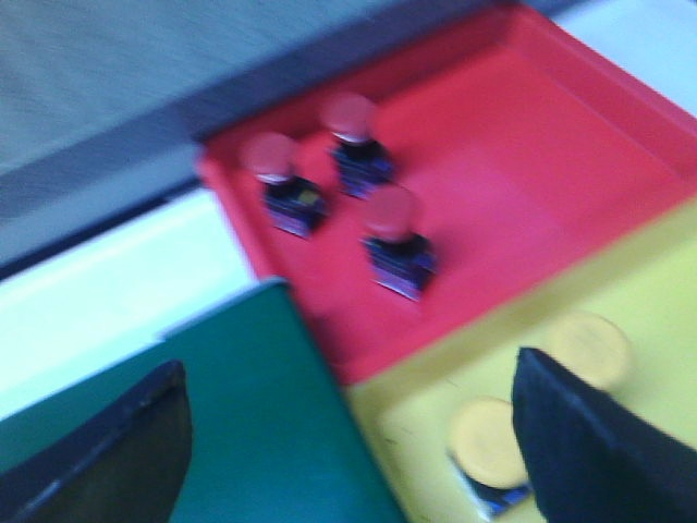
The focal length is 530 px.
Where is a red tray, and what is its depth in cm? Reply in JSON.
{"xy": [536, 153], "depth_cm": 43.0}
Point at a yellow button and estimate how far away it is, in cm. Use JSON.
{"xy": [485, 449], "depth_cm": 23.8}
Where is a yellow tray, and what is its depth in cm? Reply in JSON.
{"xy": [639, 283], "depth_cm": 35.5}
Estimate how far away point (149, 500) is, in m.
0.09
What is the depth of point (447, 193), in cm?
42.1
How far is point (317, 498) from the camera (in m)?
0.24
